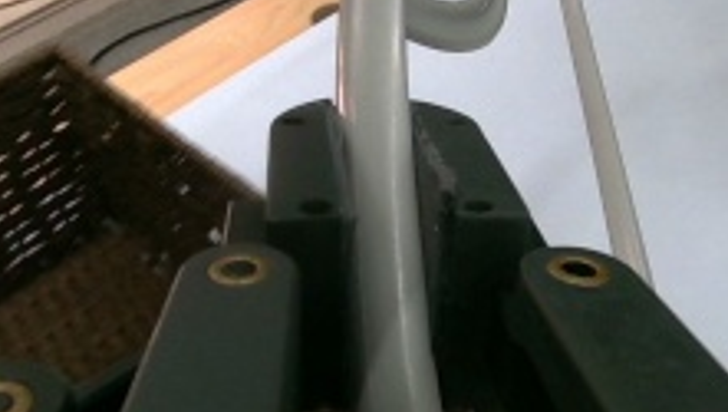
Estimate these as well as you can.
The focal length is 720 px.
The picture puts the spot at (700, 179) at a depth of 18.2 inches.
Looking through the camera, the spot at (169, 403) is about 2.4 inches away.
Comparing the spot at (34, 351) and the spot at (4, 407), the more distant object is the spot at (34, 351).
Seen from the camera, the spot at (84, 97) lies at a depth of 13.9 inches.
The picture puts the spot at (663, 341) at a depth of 2.8 inches.
